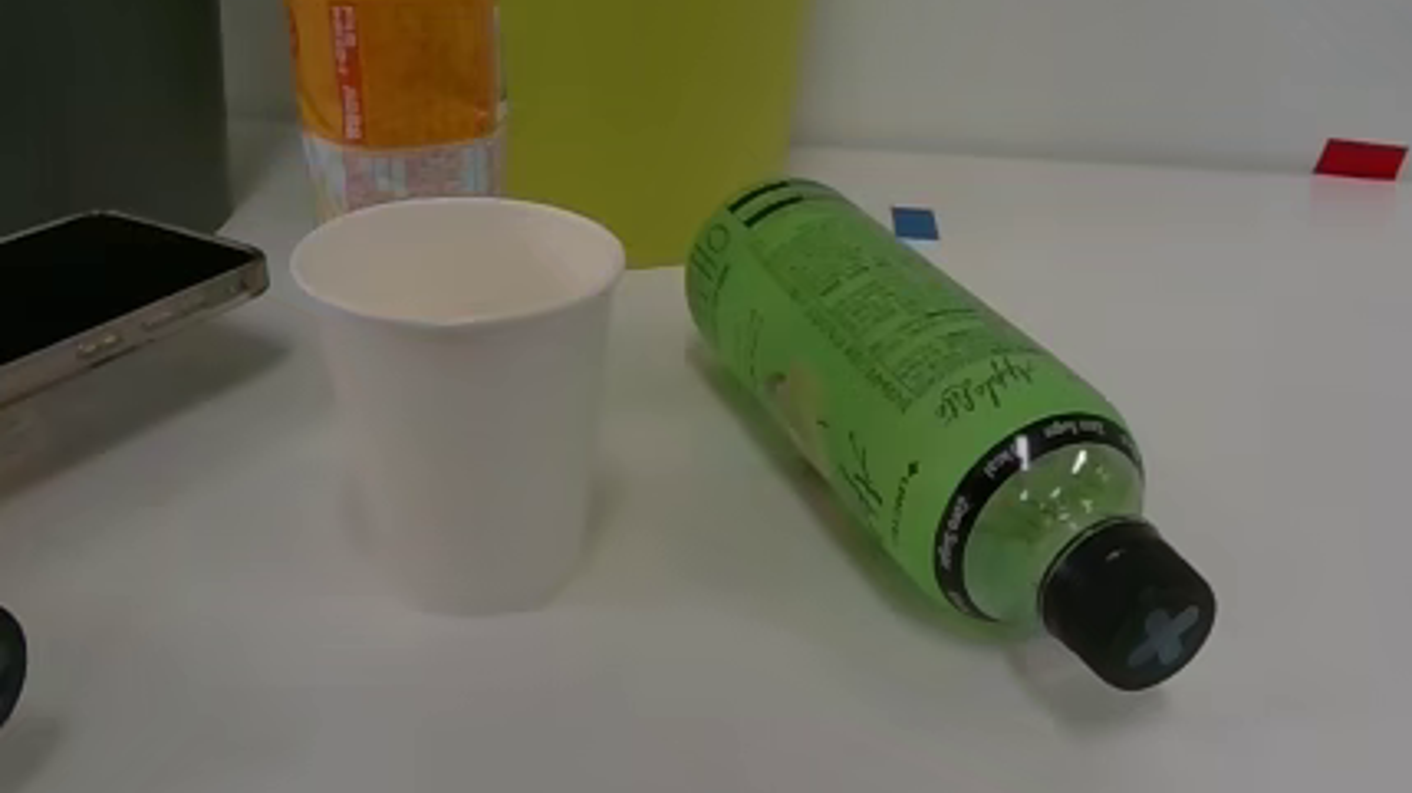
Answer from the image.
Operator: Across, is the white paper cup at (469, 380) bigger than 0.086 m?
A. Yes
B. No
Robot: B.
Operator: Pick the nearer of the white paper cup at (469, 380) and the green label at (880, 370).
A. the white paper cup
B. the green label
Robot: A.
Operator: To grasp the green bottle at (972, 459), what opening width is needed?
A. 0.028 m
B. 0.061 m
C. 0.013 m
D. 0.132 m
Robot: B.
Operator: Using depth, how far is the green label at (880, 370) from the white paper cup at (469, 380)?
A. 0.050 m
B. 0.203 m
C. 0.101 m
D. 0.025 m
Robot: C.
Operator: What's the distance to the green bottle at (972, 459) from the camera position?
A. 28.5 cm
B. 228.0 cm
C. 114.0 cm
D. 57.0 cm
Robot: A.
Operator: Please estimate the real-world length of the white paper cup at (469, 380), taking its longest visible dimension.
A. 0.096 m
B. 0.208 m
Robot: A.
